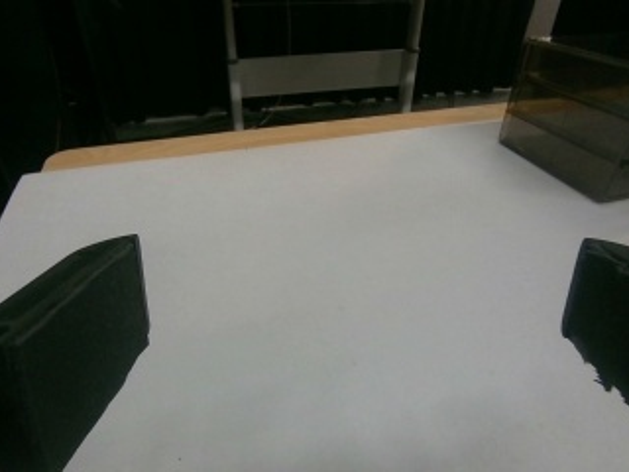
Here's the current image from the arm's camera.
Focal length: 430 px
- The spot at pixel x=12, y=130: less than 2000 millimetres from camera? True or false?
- True
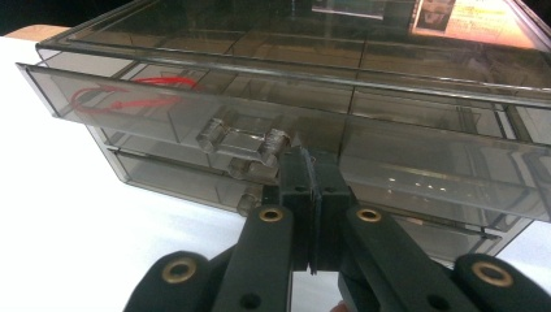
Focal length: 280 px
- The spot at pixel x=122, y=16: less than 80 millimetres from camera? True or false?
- False
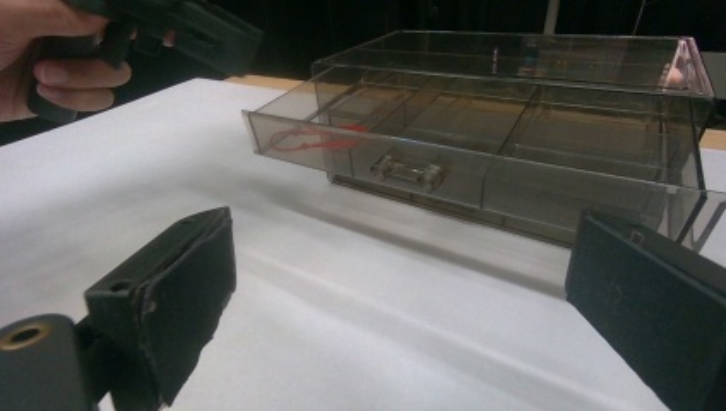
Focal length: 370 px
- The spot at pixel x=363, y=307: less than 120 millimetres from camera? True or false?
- False
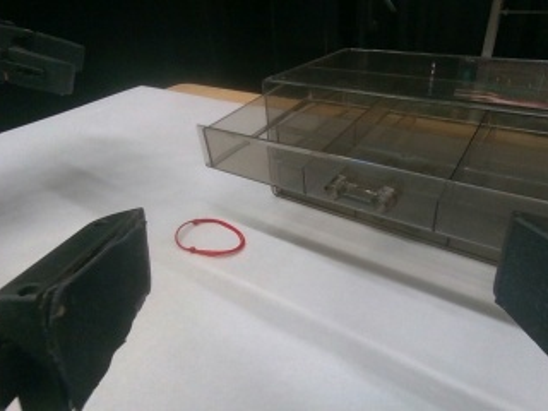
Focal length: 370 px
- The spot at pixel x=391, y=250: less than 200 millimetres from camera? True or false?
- False
